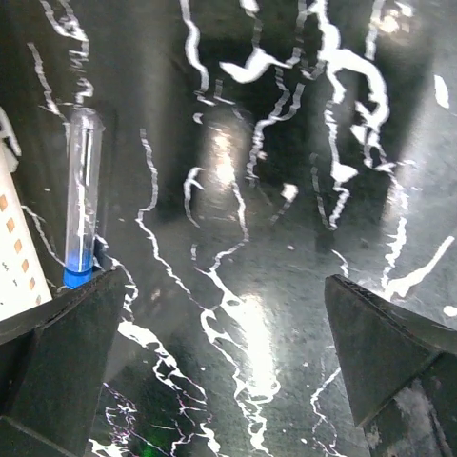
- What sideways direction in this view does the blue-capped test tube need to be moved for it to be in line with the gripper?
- Right.
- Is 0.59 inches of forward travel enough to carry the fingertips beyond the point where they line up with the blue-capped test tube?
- Nope.
